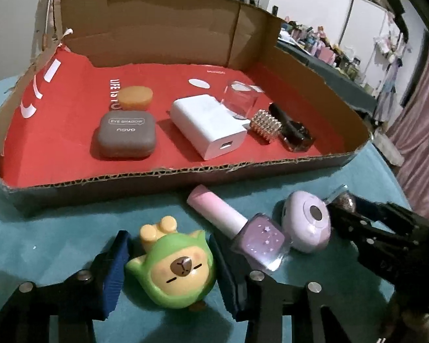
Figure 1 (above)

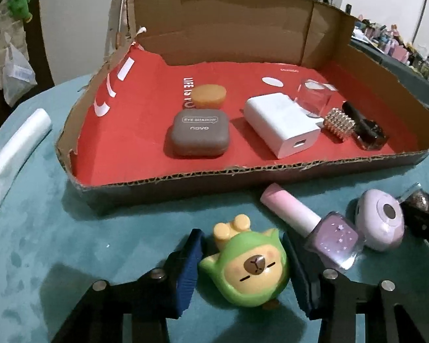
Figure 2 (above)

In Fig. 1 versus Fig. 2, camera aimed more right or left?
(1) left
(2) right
2
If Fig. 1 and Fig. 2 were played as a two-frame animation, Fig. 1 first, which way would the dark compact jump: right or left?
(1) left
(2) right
2
